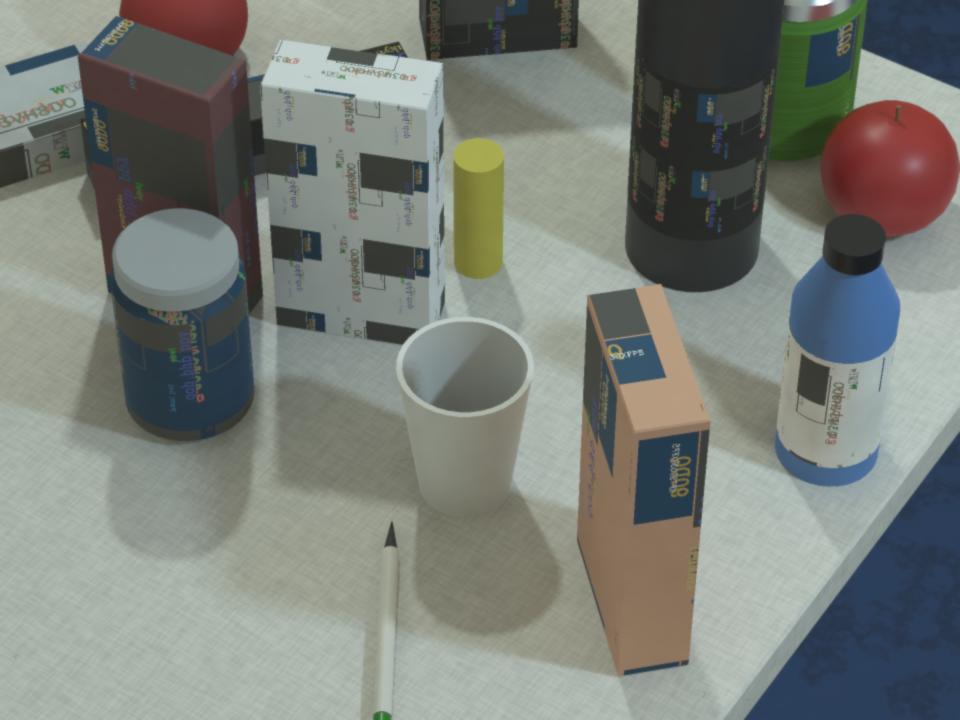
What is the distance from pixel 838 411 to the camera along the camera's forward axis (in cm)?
145.4

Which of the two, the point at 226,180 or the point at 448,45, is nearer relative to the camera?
the point at 226,180

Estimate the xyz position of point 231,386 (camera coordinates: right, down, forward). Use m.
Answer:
(-0.130, 0.014, 1.496)

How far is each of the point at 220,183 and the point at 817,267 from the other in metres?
0.314

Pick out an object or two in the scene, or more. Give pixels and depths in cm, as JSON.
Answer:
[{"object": "cylinder", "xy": [478, 208], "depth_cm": 156.3}, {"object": "jar", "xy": [182, 324], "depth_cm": 144.6}]

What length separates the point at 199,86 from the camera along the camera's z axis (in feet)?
4.765

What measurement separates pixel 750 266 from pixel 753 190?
62 mm

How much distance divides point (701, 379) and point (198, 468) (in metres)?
0.275

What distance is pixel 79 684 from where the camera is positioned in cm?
140.6

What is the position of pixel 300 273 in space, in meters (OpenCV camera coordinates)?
(-0.097, -0.047, 1.543)

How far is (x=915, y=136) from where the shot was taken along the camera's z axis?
158.1 centimetres

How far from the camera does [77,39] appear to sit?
5.723 feet

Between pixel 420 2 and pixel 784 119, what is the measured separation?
0.245 m

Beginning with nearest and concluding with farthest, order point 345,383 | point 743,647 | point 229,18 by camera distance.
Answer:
1. point 743,647
2. point 345,383
3. point 229,18

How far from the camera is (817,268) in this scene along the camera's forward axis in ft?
4.660

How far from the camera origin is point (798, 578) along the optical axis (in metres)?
1.454

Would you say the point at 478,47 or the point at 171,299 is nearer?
the point at 171,299

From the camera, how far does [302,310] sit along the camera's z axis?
5.129 ft
